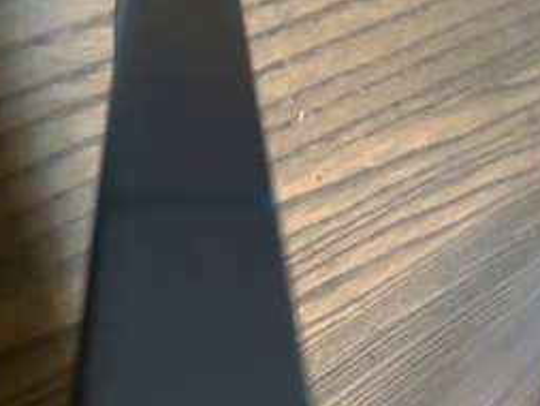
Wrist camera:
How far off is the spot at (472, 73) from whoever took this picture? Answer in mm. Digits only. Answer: 207
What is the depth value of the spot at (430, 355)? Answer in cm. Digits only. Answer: 26.2
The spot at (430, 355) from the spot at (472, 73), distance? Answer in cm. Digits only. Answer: 10.7
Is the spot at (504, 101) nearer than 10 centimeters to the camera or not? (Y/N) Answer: N
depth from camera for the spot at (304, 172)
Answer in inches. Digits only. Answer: 6.5
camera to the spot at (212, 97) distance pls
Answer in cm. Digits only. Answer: 7.1
